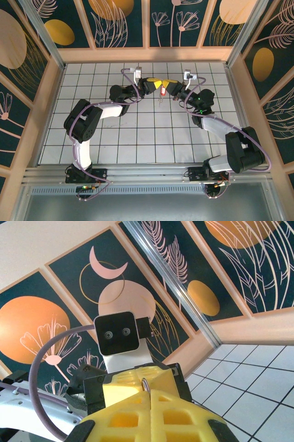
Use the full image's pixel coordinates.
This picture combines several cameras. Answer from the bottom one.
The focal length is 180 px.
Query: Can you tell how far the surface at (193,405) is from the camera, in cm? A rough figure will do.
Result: 7
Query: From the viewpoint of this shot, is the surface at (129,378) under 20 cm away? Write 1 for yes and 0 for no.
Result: 1
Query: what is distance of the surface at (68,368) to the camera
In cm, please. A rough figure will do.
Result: 73
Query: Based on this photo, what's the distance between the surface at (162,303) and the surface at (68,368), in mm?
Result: 492
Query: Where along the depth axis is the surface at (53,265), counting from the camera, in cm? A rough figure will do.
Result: 73
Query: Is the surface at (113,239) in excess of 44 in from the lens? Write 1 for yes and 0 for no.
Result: 0
